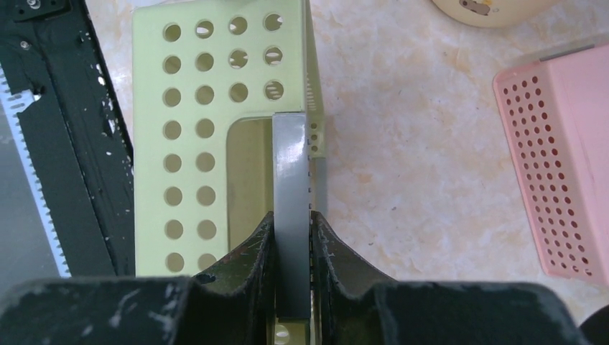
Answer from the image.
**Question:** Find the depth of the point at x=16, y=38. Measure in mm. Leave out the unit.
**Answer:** 391

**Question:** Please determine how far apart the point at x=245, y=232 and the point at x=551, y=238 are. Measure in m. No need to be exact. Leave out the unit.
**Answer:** 0.44

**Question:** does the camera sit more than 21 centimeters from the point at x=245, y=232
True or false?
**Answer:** false

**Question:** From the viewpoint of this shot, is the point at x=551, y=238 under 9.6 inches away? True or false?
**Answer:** false

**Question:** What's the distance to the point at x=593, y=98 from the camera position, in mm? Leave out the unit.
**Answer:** 345

